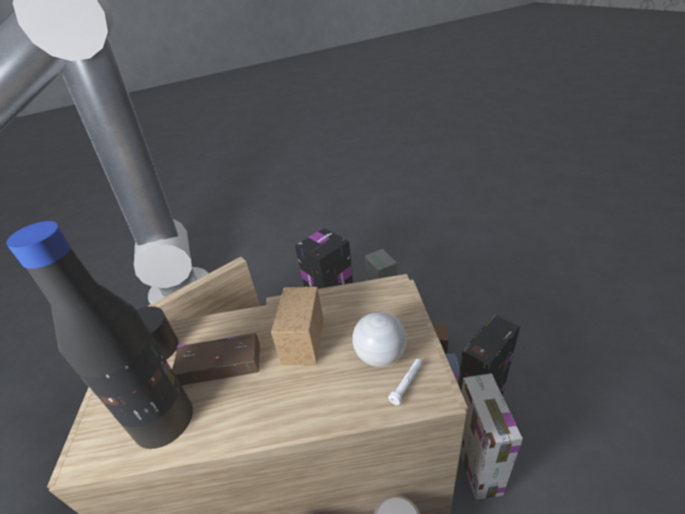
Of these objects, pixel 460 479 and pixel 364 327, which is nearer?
pixel 364 327

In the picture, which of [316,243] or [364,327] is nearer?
[364,327]

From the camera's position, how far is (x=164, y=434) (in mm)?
378

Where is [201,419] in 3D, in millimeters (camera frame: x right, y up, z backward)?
(-142, -163, -404)

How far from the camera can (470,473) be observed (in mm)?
567

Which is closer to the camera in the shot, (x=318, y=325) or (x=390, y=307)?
(x=318, y=325)

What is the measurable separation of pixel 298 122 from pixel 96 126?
123.8 cm

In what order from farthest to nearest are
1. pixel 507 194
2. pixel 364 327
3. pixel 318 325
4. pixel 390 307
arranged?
pixel 507 194, pixel 390 307, pixel 318 325, pixel 364 327

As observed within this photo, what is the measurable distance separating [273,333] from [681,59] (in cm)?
258.0

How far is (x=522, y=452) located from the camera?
604 millimetres

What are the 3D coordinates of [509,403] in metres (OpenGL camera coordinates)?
(0.277, -0.243, -0.668)

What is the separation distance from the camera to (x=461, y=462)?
602mm

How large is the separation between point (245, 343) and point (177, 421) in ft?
0.332

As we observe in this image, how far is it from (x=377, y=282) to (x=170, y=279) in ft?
1.709

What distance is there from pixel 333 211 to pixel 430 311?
18.97 inches

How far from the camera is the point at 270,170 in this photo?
4.791 ft

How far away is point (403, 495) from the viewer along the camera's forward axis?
0.478 m

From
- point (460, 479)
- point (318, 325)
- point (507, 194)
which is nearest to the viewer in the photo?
point (318, 325)

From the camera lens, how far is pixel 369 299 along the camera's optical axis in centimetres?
51.4

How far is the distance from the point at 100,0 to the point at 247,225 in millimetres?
657

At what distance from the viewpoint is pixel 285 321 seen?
1.385 ft

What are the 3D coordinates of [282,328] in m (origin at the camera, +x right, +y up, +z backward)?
(-0.062, -0.074, -0.415)

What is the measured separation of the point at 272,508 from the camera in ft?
1.476
